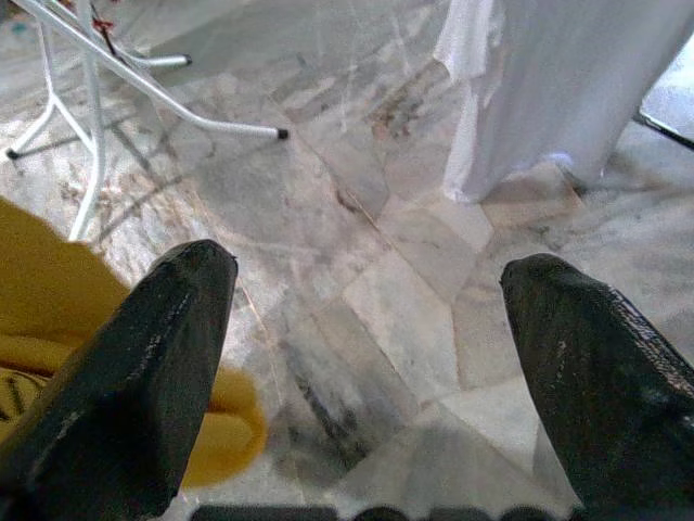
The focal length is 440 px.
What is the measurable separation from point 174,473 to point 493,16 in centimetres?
61.8

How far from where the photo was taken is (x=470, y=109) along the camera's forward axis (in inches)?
28.19

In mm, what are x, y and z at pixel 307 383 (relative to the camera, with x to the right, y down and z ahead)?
(-68, 224, 781)

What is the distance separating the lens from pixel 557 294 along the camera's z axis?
77 mm

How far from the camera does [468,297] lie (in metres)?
0.831

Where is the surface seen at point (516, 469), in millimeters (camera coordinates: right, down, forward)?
(265, 328, 677)

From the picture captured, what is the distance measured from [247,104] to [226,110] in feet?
0.207

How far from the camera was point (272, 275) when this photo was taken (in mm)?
912

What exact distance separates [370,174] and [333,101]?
305 mm

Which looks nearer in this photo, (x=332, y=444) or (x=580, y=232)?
(x=332, y=444)

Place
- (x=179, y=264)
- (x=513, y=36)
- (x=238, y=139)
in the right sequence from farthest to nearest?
(x=238, y=139) → (x=513, y=36) → (x=179, y=264)

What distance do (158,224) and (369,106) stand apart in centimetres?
61.7

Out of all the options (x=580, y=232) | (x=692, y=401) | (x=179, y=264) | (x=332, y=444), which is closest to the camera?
(x=692, y=401)

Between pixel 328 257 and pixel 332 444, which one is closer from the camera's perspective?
pixel 332 444

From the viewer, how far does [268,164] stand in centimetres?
110.0

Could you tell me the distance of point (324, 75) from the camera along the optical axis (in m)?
1.282

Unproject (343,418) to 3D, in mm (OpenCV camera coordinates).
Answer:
(-4, 273, 744)

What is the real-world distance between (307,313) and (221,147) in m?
0.560

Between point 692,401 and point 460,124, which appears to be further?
point 460,124

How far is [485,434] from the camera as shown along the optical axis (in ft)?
2.322

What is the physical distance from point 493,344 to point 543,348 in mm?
745

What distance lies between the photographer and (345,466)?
703 mm

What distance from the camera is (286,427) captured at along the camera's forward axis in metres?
0.743
